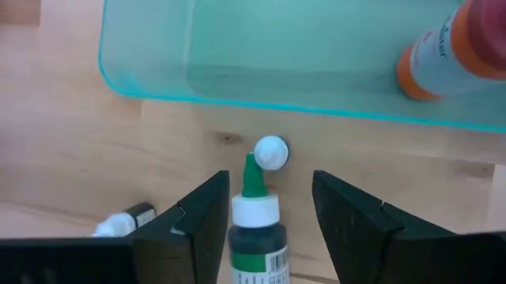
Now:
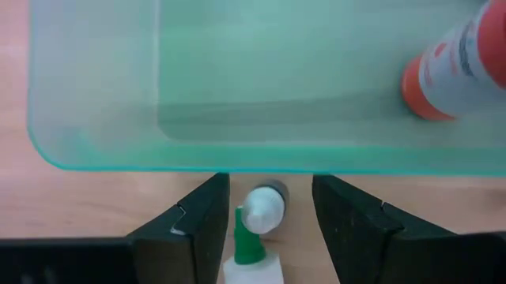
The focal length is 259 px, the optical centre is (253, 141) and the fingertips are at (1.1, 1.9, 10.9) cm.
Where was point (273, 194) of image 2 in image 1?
[281, 141]
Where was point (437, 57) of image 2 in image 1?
[425, 41]
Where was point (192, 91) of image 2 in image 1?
[218, 53]
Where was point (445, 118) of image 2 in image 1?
[430, 97]
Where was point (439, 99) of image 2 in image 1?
[423, 77]
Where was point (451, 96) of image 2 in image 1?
[431, 74]
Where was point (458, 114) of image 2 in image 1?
[441, 93]
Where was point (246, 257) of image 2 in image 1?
[250, 193]
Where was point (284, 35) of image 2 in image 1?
[300, 17]
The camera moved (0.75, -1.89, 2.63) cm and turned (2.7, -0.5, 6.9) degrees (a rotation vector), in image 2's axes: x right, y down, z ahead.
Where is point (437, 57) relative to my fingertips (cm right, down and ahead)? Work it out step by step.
Match in image 1: (425, 41)
Lens distortion: small
Without the rotation = (425, 41) rotated by (-2.7, 0.5, -6.9) degrees = (413, 35)
Parallax in x = 413 − 437 = -24 px
Pixels from centre = 413 − 253 = 160 px
Depth = (focal length × move right − pixels from centre × move ahead) / parallax = (259 × 0.75 − 160 × 2.63) / (-24) = (194.25 − 420.8) / (-24) = -226.55 / (-24) = 9.4 cm
Right of the camera ≈ 6.9 cm
Down from the camera ≈ -3.2 cm
From the fingertips = (right, down, depth) − fingertips = (6.9, -3.2, 9.4) − (1.1, 1.9, 10.9) = (5.8, -5.1, -1.5) cm
Would closing now pinch that exact spot? no
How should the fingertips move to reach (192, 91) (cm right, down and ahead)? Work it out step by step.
Match in image 1: (218, 53)
Lens distortion: small
Without the rotation = (218, 53) rotated by (-2.7, 0.5, -6.9) degrees = (211, 71)
Parallax in y = 71 − 91 = -20 px
Pixels from centre = 71 − 141 = -70 px
Depth = (focal length × move down − pixels from centre × move ahead) / parallax = (259 × (-1.89) − (-70) × 2.63) / (-20) = (-489.51 − (-184.1)) / (-20) = -305.41 / (-20) = 15.3 cm
Right of the camera = (x − centre x) × depth / focal length = (192 − 253) × 15.3 / 259 = -3.6 cm
Down from the camera = (y − centre y) × depth / focal length = (91 − 141) × 15.3 / 259 = -3.0 cm
From the fingertips = (right, down, depth) − fingertips = (-3.6, -3.0, 15.3) − (1.1, 1.9, 10.9) = (-4.7, -4.9, 4.4) cm
Would closing now pinch that exact spot? no
